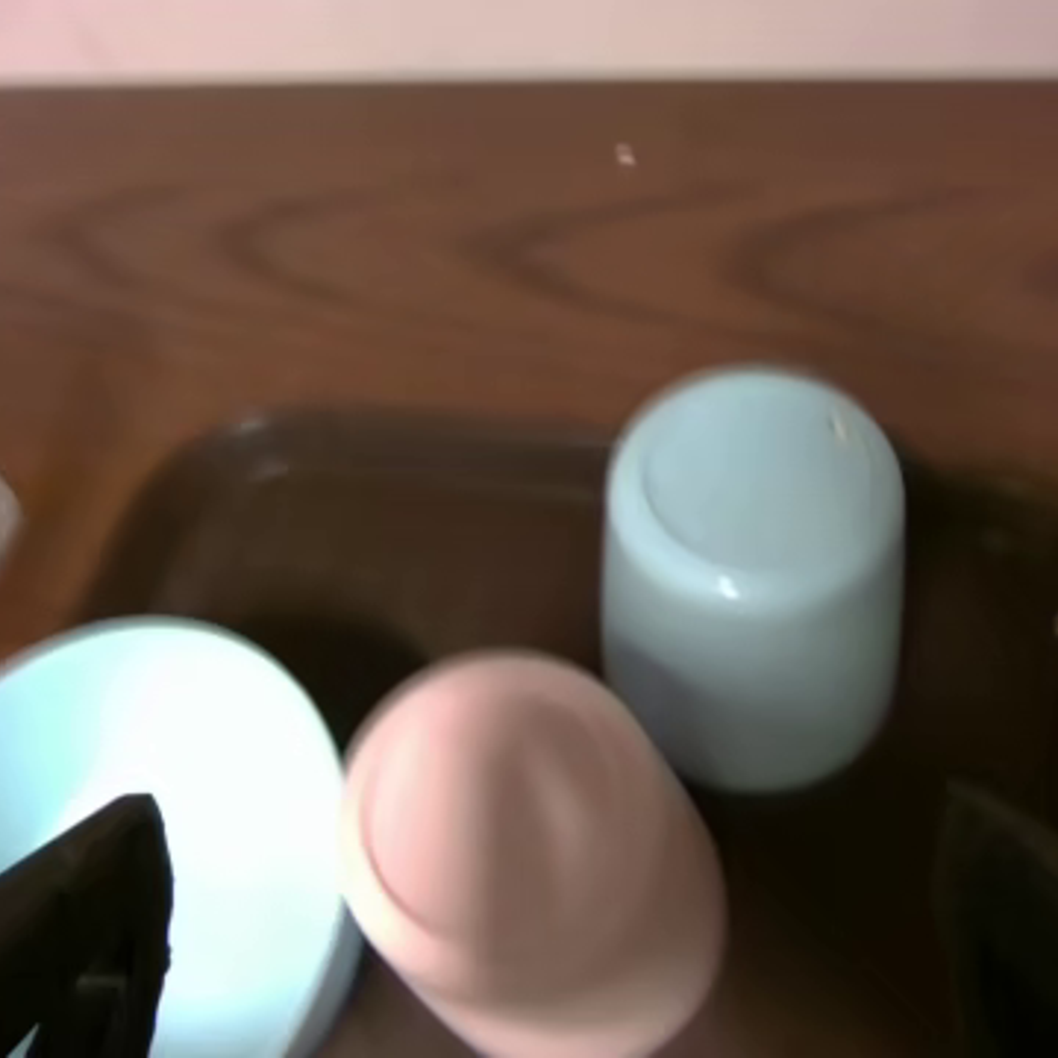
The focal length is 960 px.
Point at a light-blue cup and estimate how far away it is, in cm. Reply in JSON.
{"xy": [756, 474], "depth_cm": 18.4}
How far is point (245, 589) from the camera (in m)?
0.290
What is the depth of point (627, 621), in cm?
19.9
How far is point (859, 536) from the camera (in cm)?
17.7
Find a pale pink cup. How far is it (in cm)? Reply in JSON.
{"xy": [527, 850], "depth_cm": 15.4}
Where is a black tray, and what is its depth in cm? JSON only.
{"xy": [377, 539], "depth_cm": 29.1}
